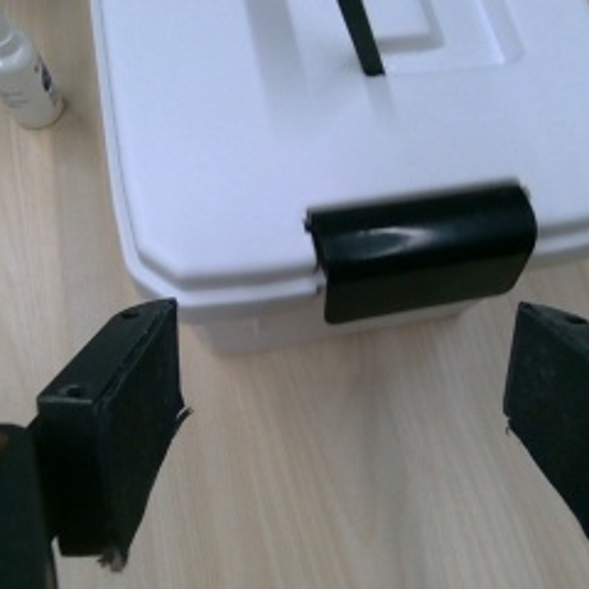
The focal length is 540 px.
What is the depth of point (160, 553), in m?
0.260
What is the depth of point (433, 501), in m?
0.277
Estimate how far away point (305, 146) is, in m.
0.166
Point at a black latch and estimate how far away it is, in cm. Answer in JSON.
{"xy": [423, 251], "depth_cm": 15.4}
